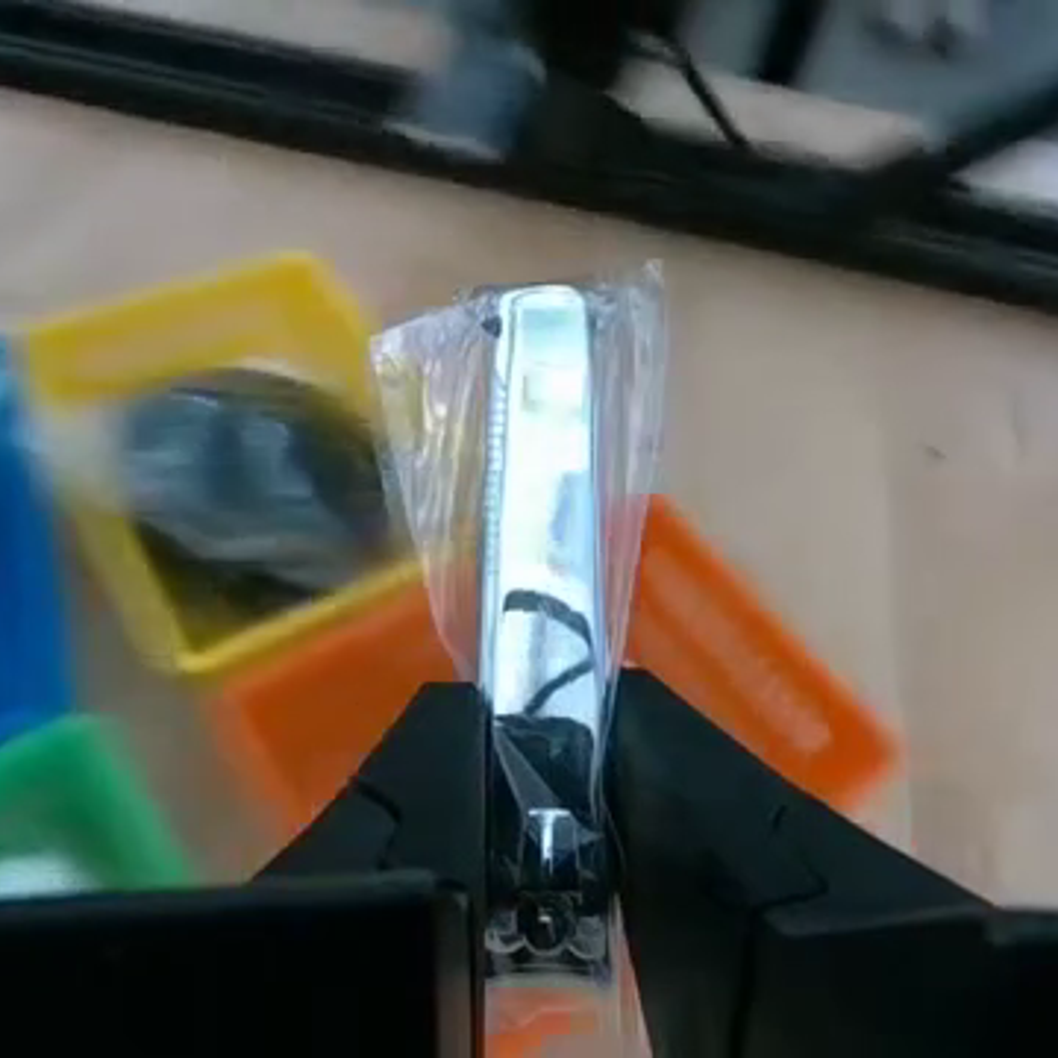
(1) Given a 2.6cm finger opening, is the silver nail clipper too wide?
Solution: No.
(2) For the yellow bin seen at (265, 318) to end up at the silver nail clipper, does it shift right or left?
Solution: Right.
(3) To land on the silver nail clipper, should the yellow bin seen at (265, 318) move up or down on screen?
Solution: Down.
